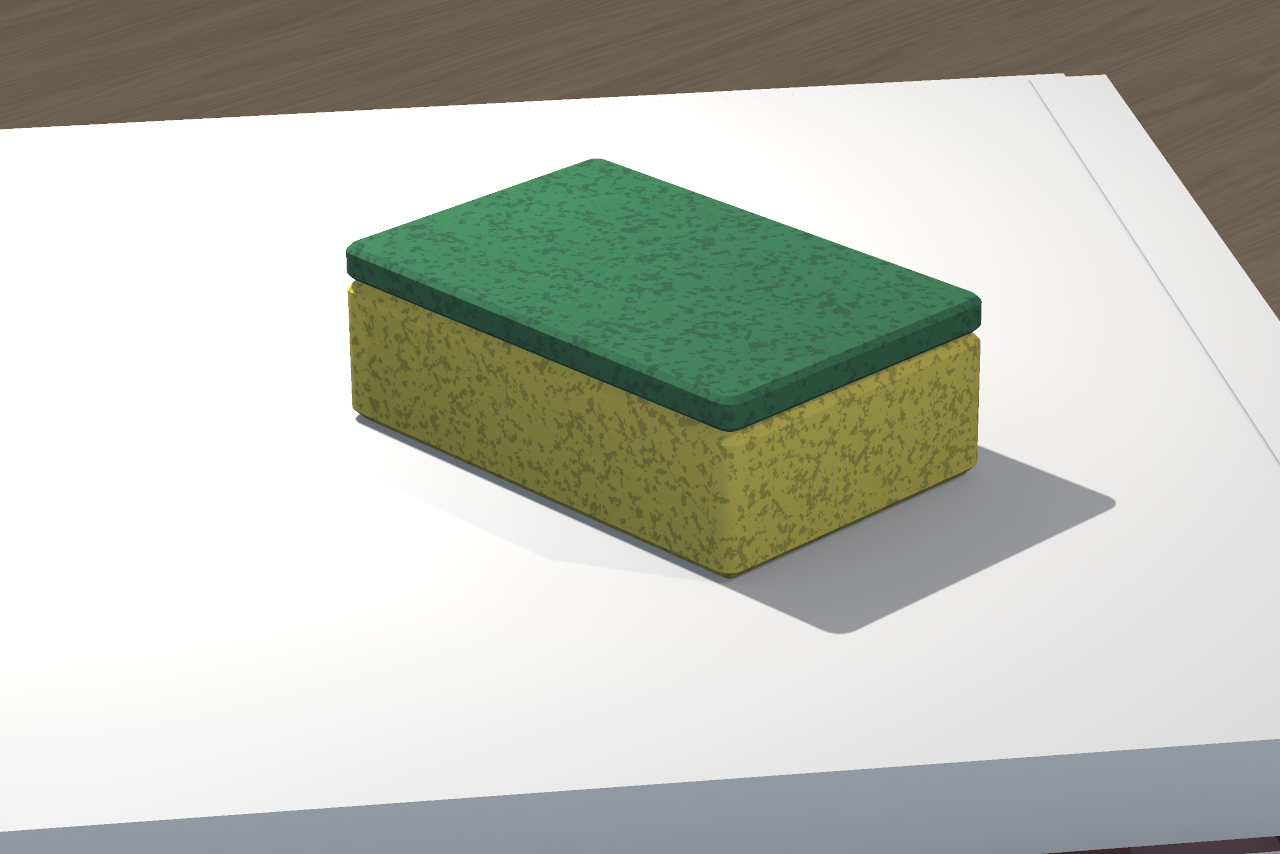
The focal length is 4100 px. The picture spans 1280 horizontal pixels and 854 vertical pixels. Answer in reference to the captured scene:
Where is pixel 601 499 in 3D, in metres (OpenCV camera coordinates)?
(-0.006, 0.012, 0.656)

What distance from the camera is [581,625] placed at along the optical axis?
62.8 centimetres

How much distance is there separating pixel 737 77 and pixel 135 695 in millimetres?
1556

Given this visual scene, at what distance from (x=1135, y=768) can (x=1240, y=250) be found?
1.35m

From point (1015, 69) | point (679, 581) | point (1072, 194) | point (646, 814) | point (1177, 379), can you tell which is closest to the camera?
point (646, 814)

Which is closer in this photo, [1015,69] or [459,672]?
[459,672]

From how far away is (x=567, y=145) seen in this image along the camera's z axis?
2.685 feet

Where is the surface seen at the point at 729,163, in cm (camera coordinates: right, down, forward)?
(1.8, -5.2, 80.9)

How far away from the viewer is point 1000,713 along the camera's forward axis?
0.60 m

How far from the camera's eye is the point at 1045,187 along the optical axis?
0.80 meters

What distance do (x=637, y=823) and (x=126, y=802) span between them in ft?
0.24

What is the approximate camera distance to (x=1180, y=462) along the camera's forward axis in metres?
0.68

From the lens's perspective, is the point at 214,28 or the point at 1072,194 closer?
the point at 1072,194

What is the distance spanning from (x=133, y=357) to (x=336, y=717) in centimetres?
14.1

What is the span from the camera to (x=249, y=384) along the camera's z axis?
712 millimetres

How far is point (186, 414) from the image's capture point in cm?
70.1

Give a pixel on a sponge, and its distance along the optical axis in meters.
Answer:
(666, 362), 0.640 meters

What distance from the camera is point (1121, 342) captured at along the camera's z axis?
2.382 ft
